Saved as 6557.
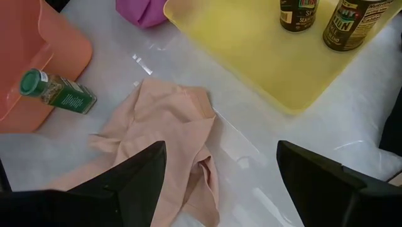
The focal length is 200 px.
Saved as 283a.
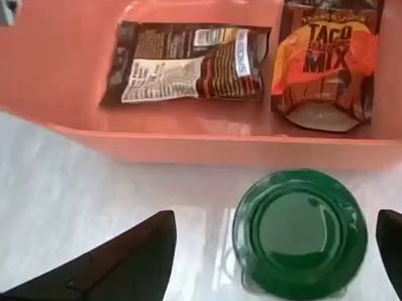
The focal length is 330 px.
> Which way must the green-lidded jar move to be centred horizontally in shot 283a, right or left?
left
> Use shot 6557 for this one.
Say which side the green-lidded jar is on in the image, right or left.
left
